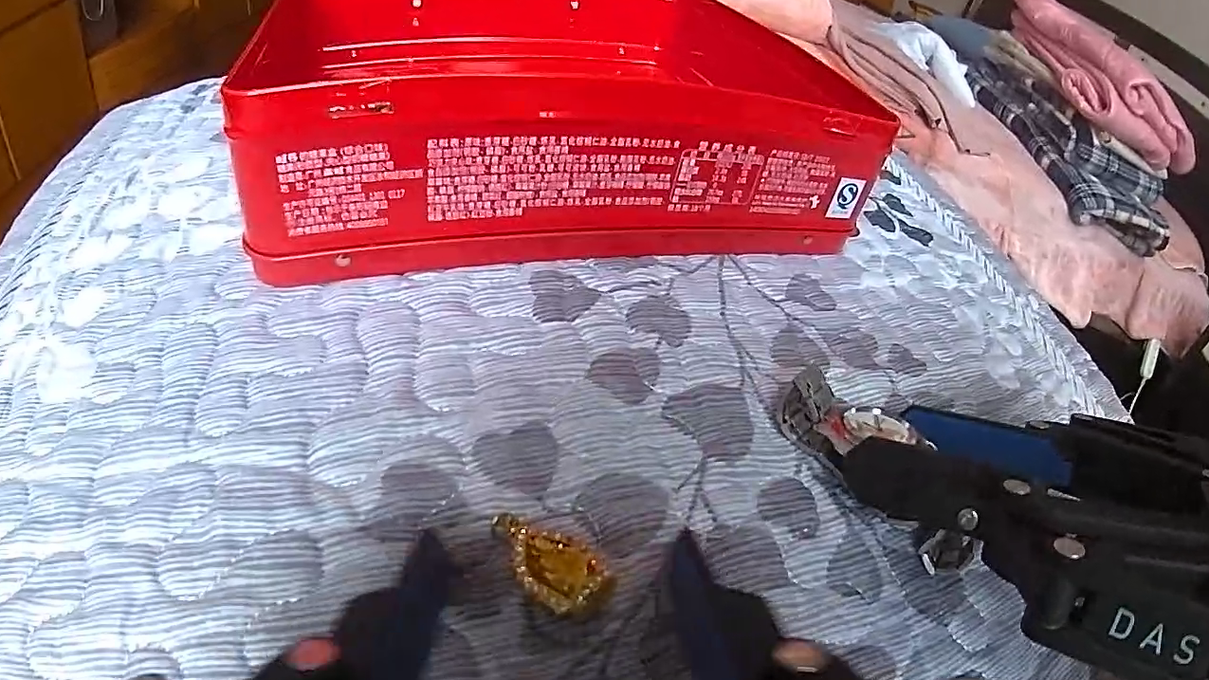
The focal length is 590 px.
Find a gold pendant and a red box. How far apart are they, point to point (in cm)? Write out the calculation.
Gold pendant: pixel (562, 572), depth: about 12.4 cm
Red box: pixel (414, 119), depth: about 14.2 cm
Difference in the image plane: about 12.1 cm
Depth difference = 14.2 - 12.4 = 1.8 cm
Straight-line distance = sqrt(difference in the image plane^2 + depth difference^2) = sqrt(12.1^2 + 1.8^2) = 12.2 cm
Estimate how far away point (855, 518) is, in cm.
14.7
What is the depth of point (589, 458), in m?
0.149
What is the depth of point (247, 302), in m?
0.168
